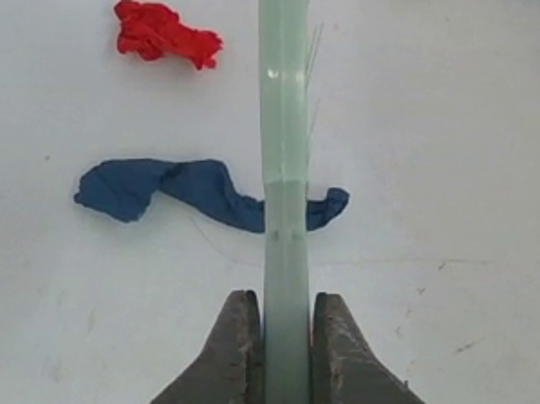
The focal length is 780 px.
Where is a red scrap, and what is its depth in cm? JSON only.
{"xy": [152, 36], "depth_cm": 47.1}
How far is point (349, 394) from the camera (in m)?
0.092
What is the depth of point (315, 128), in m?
0.464
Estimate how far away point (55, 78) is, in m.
0.474
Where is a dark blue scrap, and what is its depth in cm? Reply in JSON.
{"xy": [120, 184], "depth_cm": 42.4}
